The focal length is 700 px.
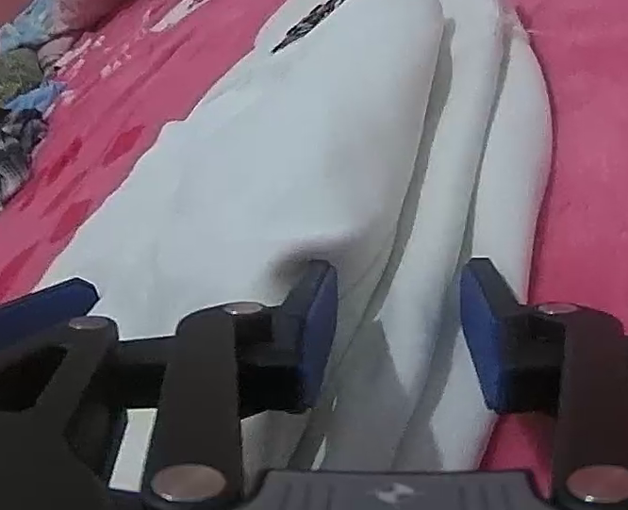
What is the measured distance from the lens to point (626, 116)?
0.181 m

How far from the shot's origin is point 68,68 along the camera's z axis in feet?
3.591

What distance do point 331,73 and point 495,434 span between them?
11.6 cm

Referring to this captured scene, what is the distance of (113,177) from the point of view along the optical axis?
510mm

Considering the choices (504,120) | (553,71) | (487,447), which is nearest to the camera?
(487,447)

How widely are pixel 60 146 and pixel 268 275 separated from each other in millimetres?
618

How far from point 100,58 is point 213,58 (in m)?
0.474

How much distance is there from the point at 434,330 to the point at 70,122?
27.75 inches

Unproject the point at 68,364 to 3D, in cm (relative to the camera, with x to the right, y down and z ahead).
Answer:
(-3.0, 1.4, 8.2)

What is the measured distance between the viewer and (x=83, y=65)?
1006 millimetres

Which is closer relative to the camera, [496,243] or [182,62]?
[496,243]

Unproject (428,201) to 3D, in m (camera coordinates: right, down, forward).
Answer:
(0.027, -0.012, 0.163)

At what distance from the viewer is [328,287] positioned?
126 mm

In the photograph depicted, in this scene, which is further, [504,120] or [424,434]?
[504,120]

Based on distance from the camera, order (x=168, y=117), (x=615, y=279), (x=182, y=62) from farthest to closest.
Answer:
(x=182, y=62) > (x=168, y=117) > (x=615, y=279)

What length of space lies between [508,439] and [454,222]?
5.4cm

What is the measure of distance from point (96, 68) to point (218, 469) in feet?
3.015

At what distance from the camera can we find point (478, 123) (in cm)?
18.2

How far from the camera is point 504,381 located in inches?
3.67

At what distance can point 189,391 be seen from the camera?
7.8 cm

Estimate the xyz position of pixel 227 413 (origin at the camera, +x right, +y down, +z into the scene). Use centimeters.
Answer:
(-0.9, 1.7, 7.4)

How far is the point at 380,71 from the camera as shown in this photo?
0.610 ft

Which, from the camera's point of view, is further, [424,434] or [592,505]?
[424,434]
